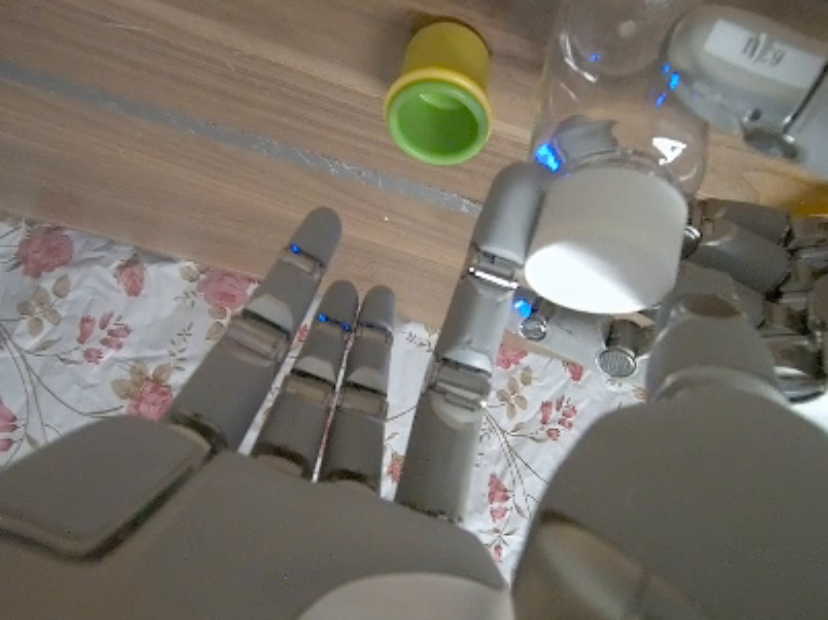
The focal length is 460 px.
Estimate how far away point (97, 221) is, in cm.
49.2
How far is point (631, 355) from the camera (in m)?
0.167
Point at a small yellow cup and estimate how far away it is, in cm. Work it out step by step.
Location: (435, 104)
Opposite edges: (388, 93), (485, 93)
Size in pixels = 485 − 388 = 97 px
Physical size ≈ 4.4 cm
Distance = focal length × physical size ÷ size in pixels = 460 × 4.4 ÷ 97 = 20.9 cm
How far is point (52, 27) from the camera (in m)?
0.261
